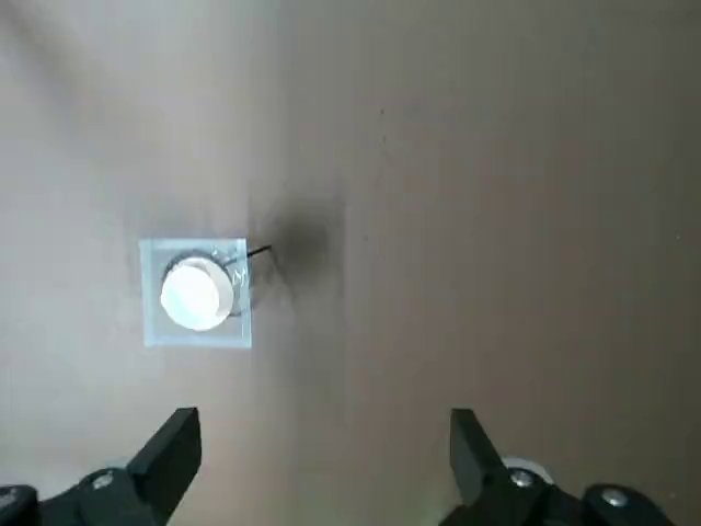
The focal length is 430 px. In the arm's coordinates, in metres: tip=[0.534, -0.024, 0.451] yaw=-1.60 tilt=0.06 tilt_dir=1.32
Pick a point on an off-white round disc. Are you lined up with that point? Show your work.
Off-white round disc: pixel (198, 289)
Spot straight below the gripper: (366, 271)
Error right in the picture: about -0.179 m
Error up in the picture: about -0.003 m
Picture right, in the arm's axes = (cos(yaw), sin(yaw)) = (cos(-1.60), sin(-1.60)) = (-0.029, -1.000)
Picture up, in the arm's axes = (-sin(yaw), cos(yaw)) = (1.000, -0.029)
Move = error right * picture right + error up * picture up = -0.179 * (-0.029, -1.000) + (-0.003) * (1.000, -0.029) = (0.002, 0.179) m
New position = tip + move = (0.534, -0.024) + (0.002, 0.179) = (0.536, 0.155) m
Length of the move = sqrt(0.002^2 + 0.179^2) = 0.179 m
Lined up (within 0.02 m)? 0.179 >= 0.02, so no
